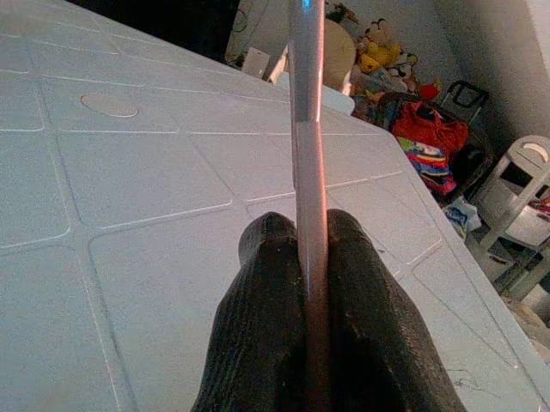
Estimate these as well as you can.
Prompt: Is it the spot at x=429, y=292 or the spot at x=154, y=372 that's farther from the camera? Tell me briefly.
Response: I'd go with the spot at x=429, y=292.

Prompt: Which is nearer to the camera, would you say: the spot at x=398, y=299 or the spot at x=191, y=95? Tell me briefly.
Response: The spot at x=398, y=299, it seems.

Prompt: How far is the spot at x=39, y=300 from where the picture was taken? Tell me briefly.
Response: Looks like 133 mm.

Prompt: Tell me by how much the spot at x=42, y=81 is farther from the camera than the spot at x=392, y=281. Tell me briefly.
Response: 219 mm, approximately.

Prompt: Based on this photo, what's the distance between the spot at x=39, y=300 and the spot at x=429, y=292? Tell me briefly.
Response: About 234 mm.

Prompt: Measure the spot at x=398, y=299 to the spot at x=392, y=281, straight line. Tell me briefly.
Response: About 5 mm, straight-line.

